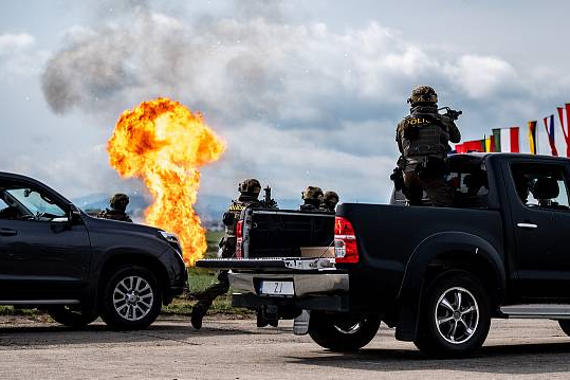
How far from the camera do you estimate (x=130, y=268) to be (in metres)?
15.1

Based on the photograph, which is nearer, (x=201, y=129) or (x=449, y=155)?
(x=449, y=155)

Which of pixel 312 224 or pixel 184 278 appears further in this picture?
pixel 184 278

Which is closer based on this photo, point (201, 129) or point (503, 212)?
point (503, 212)

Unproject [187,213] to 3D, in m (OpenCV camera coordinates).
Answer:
(-2.55, 0.61, 31.02)

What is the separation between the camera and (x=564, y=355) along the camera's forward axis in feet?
37.8

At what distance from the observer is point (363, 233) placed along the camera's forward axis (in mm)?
10345

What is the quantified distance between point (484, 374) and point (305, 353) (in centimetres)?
266

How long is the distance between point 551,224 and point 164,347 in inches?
166

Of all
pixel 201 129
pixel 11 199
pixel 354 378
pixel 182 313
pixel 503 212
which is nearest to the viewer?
pixel 354 378

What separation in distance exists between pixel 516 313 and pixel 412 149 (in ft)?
6.73

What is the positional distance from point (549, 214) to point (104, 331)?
6105 mm

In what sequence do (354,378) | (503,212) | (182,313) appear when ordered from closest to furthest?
(354,378) → (503,212) → (182,313)

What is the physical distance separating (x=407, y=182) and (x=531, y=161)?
129cm

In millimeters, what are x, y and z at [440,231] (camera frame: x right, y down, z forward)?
(1427, 379, 10751)

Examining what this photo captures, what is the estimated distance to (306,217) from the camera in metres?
11.4

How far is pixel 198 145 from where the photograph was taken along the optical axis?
2920 centimetres

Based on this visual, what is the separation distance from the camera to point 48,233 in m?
14.5

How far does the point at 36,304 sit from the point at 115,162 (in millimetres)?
15361

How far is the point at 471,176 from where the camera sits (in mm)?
11644

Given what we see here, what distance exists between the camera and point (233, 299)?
11565 mm

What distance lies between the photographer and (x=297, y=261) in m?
10.4

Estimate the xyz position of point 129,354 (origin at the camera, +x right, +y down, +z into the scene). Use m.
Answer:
(-1.52, 1.60, 11.54)
